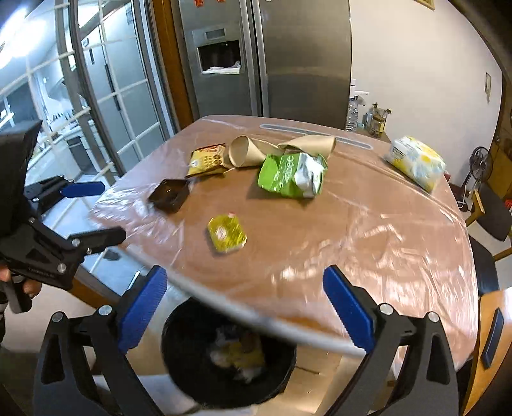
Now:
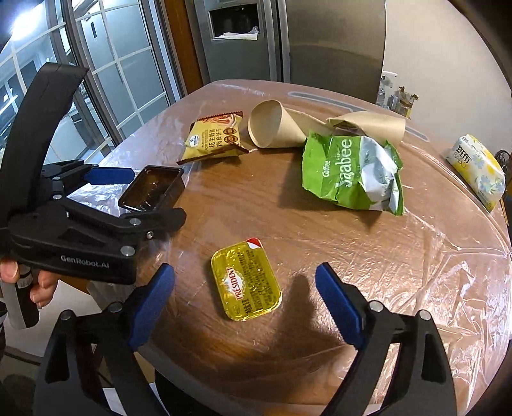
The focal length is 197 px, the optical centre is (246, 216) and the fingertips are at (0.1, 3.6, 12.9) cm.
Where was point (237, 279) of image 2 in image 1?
[223, 231]
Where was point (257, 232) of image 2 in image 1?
[235, 212]
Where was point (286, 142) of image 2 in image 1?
[252, 162]
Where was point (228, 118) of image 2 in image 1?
[216, 148]
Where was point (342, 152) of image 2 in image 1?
[287, 165]
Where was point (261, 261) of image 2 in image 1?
[235, 222]
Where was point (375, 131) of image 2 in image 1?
[310, 148]
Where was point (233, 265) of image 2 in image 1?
[221, 225]
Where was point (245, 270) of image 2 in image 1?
[227, 227]
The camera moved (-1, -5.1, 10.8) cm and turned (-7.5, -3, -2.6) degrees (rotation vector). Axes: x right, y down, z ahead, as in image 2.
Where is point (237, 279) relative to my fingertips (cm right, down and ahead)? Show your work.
In image 1: (223, 231)
Lens distortion: small
With the camera's turn undone = (223, 231) rotated by (7.5, 3, 2.6) degrees = (233, 204)
Disparity in y = 204 - 279 = -75 px
Pixels from centre = 204 - 216 = -12 px
Depth = (focal length * move down - pixels from centre * move ahead) / disparity = (197 * (-5.1) - (-12) * 10.8) / (-75) = (-1004.7 - (-129.6)) / (-75) = -875.1 / (-75) = 11.7 cm
Right of the camera ~ -0.6 cm
Down from the camera ~ 3.9 cm
From the fingertips = (right, down, depth) - fingertips = (-0.6, 3.9, 11.7) - (0.1, 3.6, 12.9) = (-0.7, 0.3, -1.2) cm
Between the fingers? yes
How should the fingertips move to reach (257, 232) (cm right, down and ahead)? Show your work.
In image 1: (235, 212)
Lens distortion: small
With the camera's turn undone = (235, 212) rotated by (7.5, 3, 2.6) degrees = (246, 186)
Disparity in y = 186 - 232 = -46 px
Pixels from centre = 186 - 216 = -30 px
Depth = (focal length * move down - pixels from centre * move ahead) / disparity = (197 * (-5.1) - (-30) * 10.8) / (-46) = (-1004.7 - (-324)) / (-46) = -680.7 / (-46) = 14.8 cm
Right of the camera = (x - centre x) * depth / focal length = (257 - 246) * 14.8 / 197 = 0.8 cm
Down from the camera = (y - centre y) * depth / focal length = (232 - 216) * 14.8 / 197 = 1.2 cm
From the fingertips = (right, down, depth) - fingertips = (0.8, 1.2, 14.8) - (0.1, 3.6, 12.9) = (0.7, -2.4, 1.9) cm
Between the fingers? no
